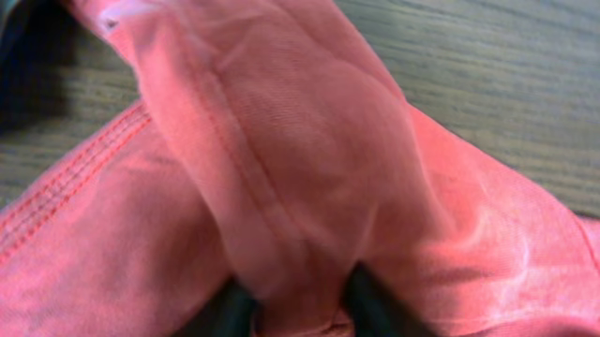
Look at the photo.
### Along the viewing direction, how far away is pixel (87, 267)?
In camera coordinates, pixel (87, 267) has a depth of 9.2 cm.

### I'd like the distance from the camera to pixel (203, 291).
The distance between the lens and pixel (203, 291) is 9.6 cm.

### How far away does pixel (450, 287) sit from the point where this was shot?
The estimated depth of pixel (450, 287) from the camera is 10.6 cm.

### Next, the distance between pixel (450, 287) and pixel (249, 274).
Between pixel (450, 287) and pixel (249, 274), the distance is 7.0 cm.

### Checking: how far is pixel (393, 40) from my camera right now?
Measured from the camera, pixel (393, 40) is 13.2 cm away.

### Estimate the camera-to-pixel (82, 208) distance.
Pixel (82, 208) sits 9.7 cm from the camera.

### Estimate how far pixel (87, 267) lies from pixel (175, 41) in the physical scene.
Pixel (87, 267) lies at a distance from pixel (175, 41) of about 7.5 cm.

